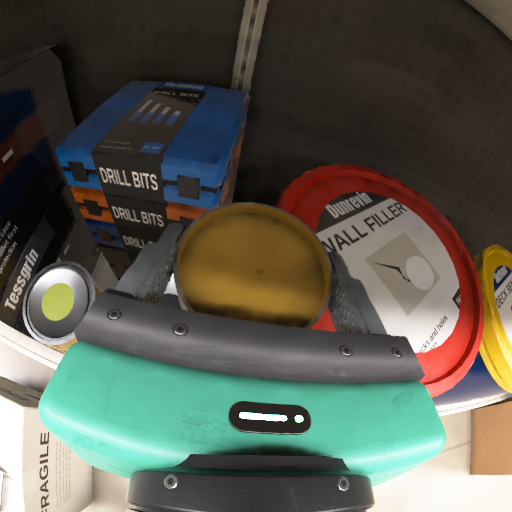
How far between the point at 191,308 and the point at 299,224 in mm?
86

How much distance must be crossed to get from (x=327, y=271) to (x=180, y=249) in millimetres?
85

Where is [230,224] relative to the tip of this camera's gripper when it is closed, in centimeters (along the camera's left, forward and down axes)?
(1.5, -0.3, -1.7)

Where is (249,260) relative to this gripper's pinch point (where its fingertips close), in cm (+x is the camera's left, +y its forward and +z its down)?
(0.3, -1.5, 0.6)

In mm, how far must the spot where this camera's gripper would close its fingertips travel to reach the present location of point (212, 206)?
121

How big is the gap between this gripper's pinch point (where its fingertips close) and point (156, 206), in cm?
16.4

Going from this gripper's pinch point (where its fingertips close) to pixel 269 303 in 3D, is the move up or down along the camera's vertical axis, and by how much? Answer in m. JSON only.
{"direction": "down", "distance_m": 0.029}

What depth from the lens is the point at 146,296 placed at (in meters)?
0.097

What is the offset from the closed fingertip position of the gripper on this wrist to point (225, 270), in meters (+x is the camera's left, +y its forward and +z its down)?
(0.016, -0.021, 0.011)

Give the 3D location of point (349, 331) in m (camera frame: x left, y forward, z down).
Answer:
(-0.044, 0.112, 0.035)

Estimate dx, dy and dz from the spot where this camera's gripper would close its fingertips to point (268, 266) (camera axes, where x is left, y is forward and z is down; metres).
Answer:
(-0.008, -0.015, 0.009)

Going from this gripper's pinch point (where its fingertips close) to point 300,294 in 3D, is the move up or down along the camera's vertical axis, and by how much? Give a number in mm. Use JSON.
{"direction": "down", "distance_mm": 25}

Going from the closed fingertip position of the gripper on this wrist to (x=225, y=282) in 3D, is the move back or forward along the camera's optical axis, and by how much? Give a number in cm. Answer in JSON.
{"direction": "back", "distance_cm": 2.5}

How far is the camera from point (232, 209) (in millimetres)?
163

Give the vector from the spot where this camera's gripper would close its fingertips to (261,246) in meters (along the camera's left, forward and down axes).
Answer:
(-0.004, -0.008, -0.003)

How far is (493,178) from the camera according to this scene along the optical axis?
0.368 m

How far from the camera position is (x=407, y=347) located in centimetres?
7.9

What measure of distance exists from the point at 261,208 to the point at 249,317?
72mm

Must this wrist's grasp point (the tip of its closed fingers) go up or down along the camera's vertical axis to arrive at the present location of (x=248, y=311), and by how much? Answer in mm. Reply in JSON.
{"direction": "down", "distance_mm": 32}

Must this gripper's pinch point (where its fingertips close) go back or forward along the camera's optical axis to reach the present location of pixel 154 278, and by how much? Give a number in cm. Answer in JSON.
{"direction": "back", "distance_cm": 5.9}
